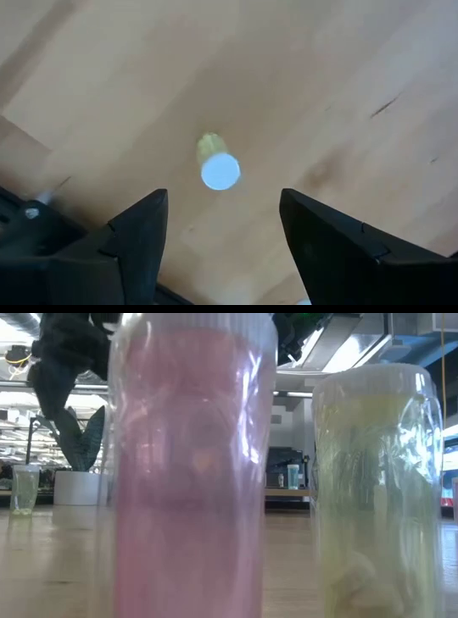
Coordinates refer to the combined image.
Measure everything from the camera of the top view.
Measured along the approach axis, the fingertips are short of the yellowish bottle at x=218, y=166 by 3.2 inches.
